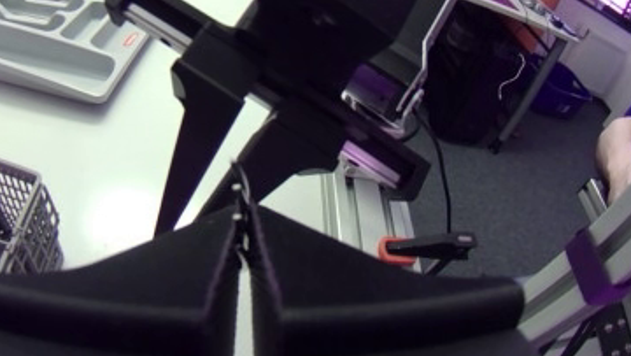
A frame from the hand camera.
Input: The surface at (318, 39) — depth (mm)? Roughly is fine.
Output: 135
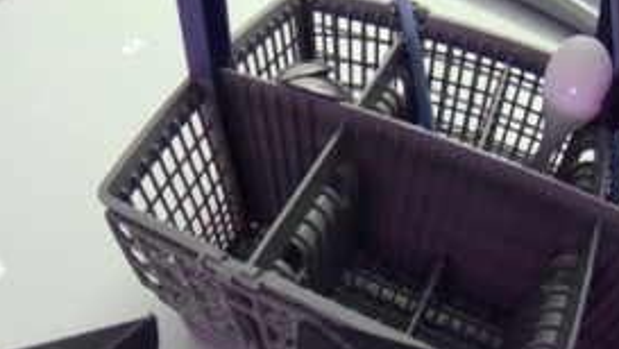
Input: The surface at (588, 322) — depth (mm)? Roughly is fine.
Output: 196
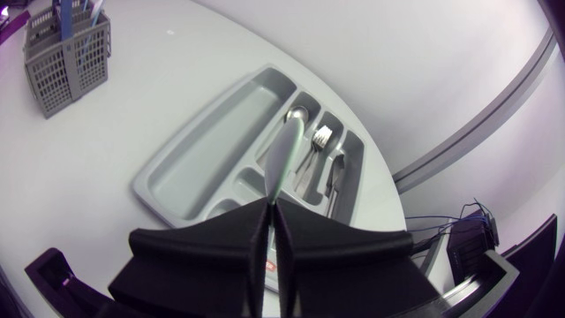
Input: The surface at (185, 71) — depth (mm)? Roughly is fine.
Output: 353
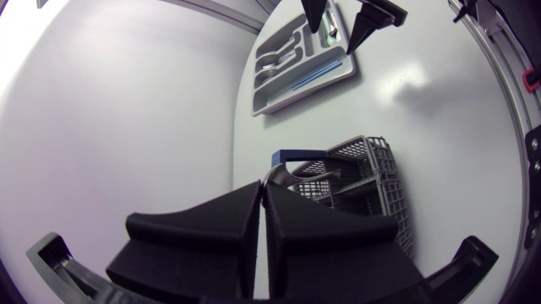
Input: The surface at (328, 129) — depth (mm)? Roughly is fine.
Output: 415
